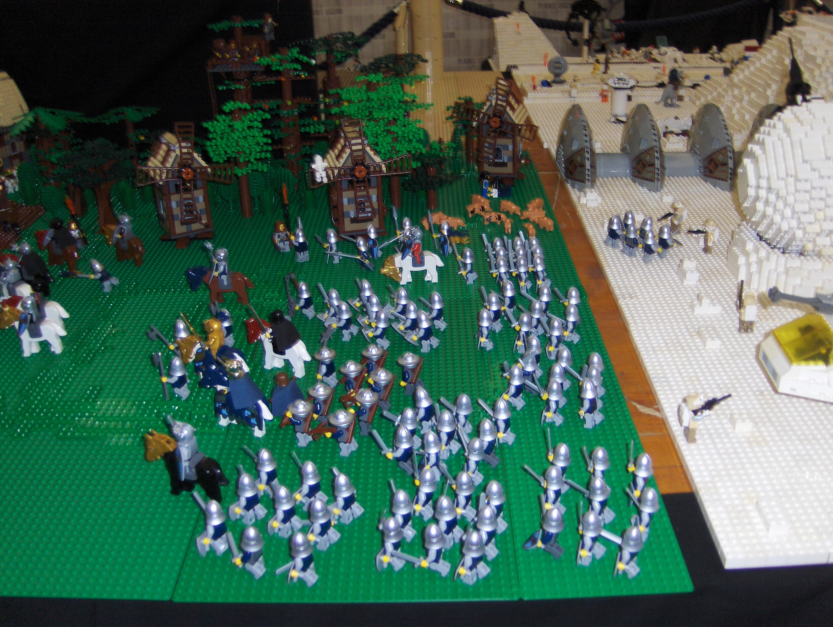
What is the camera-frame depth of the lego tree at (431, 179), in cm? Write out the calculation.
Edges: (448, 143), (415, 191)
Real size parallel to the image plane ≈ 9.1 cm
Size in the image = sqrt((448 - 415)^2 + (191 - 143)^2) = 58 px
Focal length ≈ 840 px
Depth = focal length * real size / size in the image = 840 * 9.1 / 58 = 131.8 cm
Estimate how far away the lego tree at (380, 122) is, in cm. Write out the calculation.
Edges: (335, 106), (426, 106)
Real size parallel to the image plane ≈ 14.2 cm
Size in the image = 426 - 335 = 91 px
Depth = focal length * real size / size in the image = 840 * 14.2 / 91 = 131.1 cm
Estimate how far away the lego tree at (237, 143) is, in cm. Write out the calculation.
Edges: (238, 101), (239, 177)
Real size parallel to the image plane ≈ 11.6 cm
Size in the image = sqrt((239 - 238)^2 + (177 - 101)^2) = 76 px
Depth = focal length * real size / size in the image = 840 * 11.6 / 76 = 128.2 cm
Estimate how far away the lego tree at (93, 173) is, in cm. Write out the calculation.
Edges: (64, 153), (117, 221)
Real size parallel to the image plane ≈ 12.9 cm
Size in the image = sqrt((117 - 64)^2 + (221 - 153)^2) = 86 px
Depth = focal length * real size / size in the image = 840 * 12.9 / 86 = 126.0 cm
